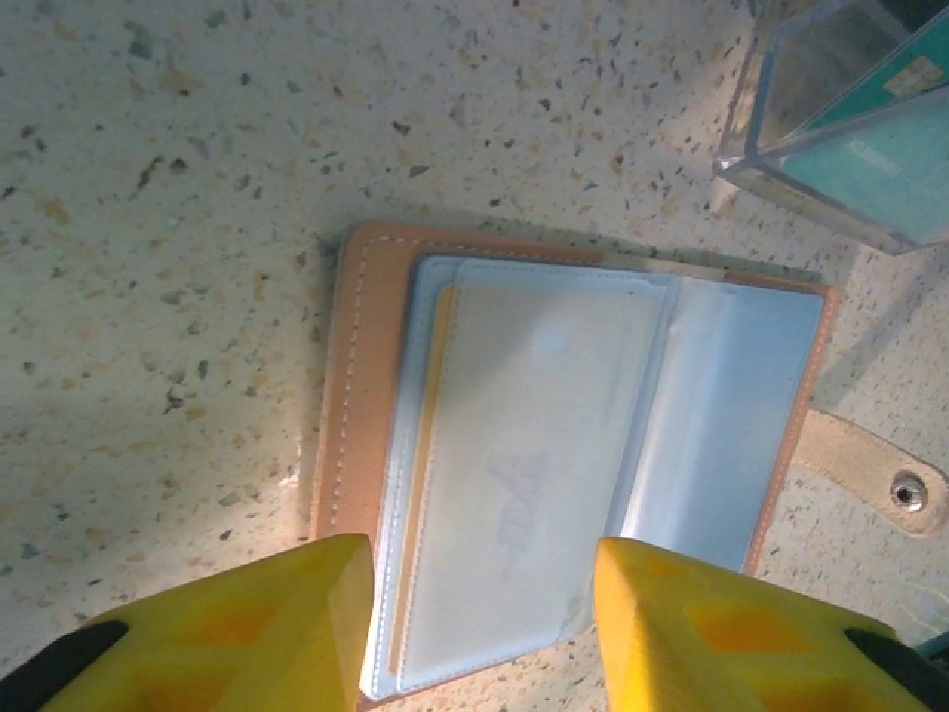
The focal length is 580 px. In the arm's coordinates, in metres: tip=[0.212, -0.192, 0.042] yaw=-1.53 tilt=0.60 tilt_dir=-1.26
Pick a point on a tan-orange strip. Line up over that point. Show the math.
Tan-orange strip: at (421, 457)
Spot straight below the gripper: (406, 489)
Error right in the picture ≈ 0.004 m
Error up in the picture ≈ 0.007 m
Picture right, in the arm's axes = (cos(yaw), sin(yaw)) = (cos(-1.53), sin(-1.53)) = (0.041, -0.999)
Picture up, in the arm's axes = (-sin(yaw), cos(yaw)) = (0.999, 0.041)
Move = error right × picture right + error up × picture up = 0.004 × (0.041, -0.999) + 0.007 × (0.999, 0.041) = (0.007, -0.004) m
Target = tip + move = (0.212, -0.192) + (0.007, -0.004) = (0.219, -0.196) m
Length of the move = √(0.007² + (-0.004)²) = 0.008 m
Lined up before moving (within 0.02 m)? 0.008 < 0.02, so yes
